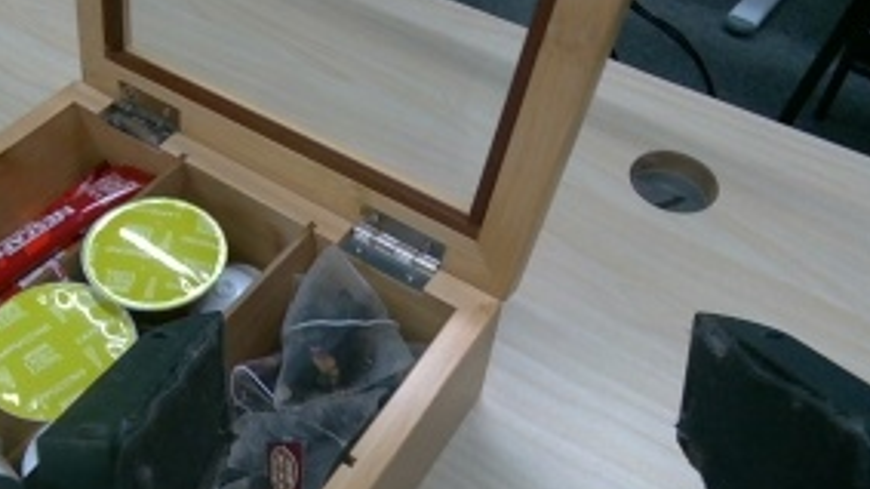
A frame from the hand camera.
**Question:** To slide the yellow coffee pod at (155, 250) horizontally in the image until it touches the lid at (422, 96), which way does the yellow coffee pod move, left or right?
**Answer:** Right

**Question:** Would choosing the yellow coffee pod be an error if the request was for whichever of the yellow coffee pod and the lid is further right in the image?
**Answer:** Yes

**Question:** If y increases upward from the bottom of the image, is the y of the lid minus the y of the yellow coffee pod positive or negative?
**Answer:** Positive

